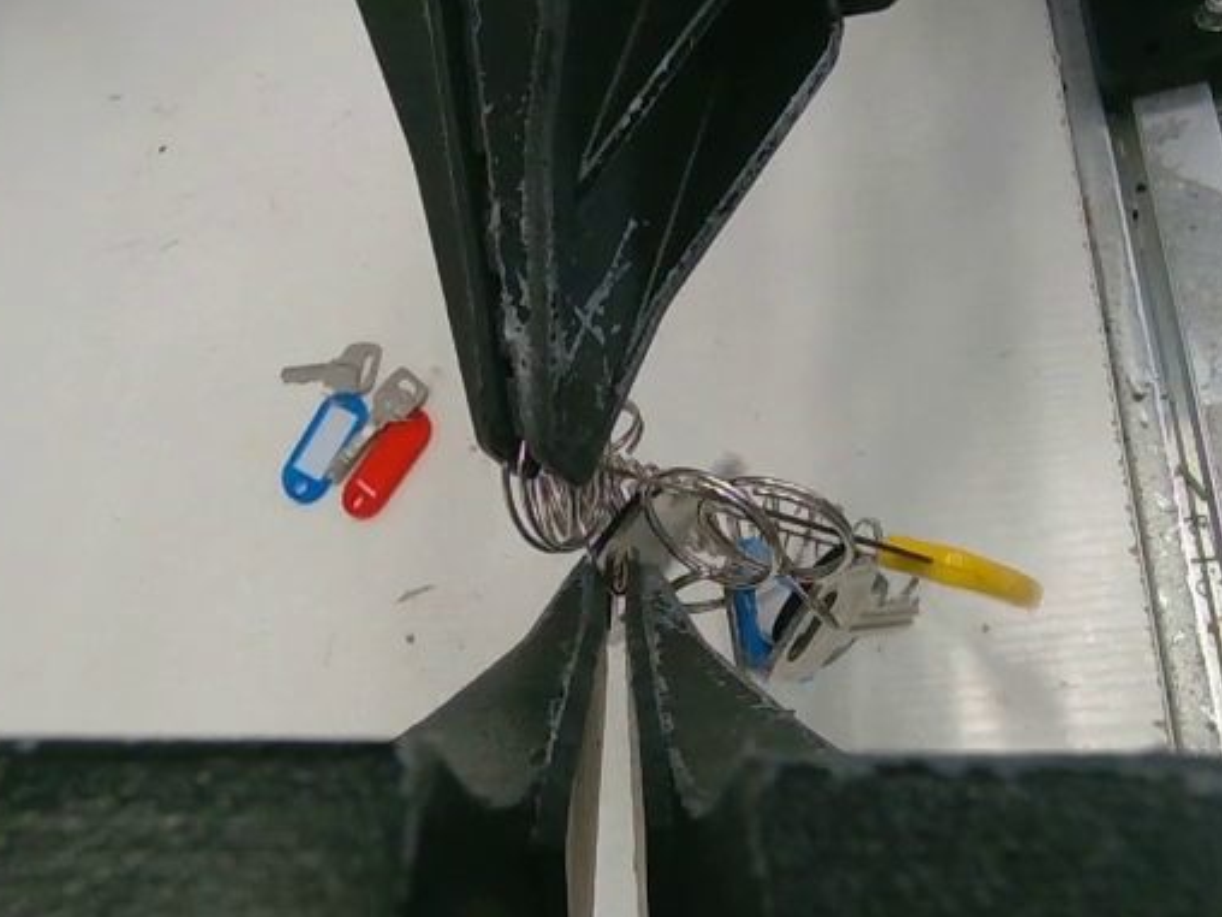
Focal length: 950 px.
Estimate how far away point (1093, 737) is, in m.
0.239
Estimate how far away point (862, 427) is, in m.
0.293
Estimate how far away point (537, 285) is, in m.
0.111
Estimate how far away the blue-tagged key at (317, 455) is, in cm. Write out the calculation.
Real size ≈ 4.8 cm
Edge pixels: (293, 499), (353, 395)
Size in the image = √((353 − 293)² + (499 − 395)²) = 120 px
Depth = focal length × real size ÷ size in the image = 950 × 4.8 ÷ 120 = 38.0 cm
